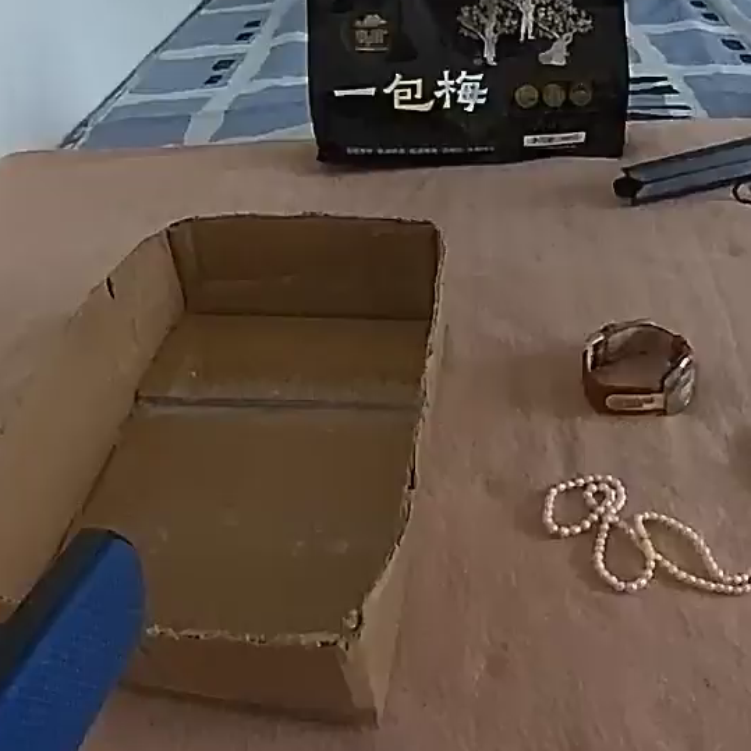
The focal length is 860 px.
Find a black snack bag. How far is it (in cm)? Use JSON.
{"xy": [425, 57], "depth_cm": 61.3}
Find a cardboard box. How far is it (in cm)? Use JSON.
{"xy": [231, 403], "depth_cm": 42.2}
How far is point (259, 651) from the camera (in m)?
0.24
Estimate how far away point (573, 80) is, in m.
0.62
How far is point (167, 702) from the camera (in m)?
0.29
